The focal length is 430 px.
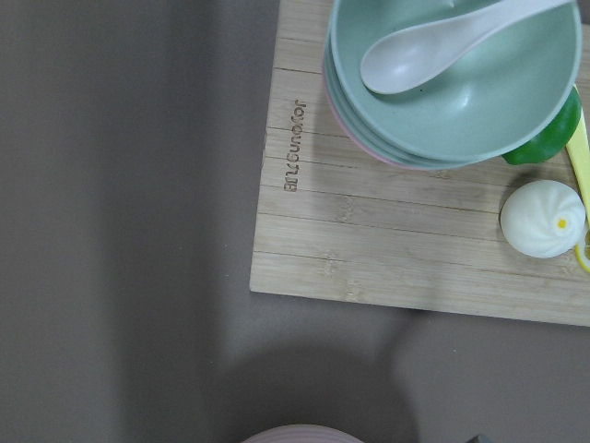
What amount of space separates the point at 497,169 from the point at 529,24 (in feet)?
0.39

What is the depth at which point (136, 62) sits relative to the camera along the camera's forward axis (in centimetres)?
33.7

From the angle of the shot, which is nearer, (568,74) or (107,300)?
(568,74)

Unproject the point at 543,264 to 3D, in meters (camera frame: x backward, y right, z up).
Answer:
(-0.347, 0.202, -0.036)

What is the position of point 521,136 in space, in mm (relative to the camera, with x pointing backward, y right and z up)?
(-226, 119, 44)

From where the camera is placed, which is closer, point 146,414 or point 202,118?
point 202,118

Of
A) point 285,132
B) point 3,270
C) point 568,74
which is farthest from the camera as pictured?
point 3,270

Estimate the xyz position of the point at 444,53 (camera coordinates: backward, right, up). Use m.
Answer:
(-0.254, 0.089, 0.100)

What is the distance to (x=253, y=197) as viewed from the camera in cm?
35.0

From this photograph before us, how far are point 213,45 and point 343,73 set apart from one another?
0.529 feet

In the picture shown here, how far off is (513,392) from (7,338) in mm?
436

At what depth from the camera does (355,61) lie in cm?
25.8

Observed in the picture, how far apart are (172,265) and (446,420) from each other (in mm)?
273

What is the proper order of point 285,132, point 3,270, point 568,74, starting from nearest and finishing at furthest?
point 568,74 → point 285,132 → point 3,270

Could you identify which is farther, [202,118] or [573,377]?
[573,377]

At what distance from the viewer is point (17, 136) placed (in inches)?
13.41

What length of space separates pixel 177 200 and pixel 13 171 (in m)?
0.13

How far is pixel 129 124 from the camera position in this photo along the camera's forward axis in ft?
1.12

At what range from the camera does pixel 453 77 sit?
273 millimetres

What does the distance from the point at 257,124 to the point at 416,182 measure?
13.5cm

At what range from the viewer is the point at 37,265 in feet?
1.15

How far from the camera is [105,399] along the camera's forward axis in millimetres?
365

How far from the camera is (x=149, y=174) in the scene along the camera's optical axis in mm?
346
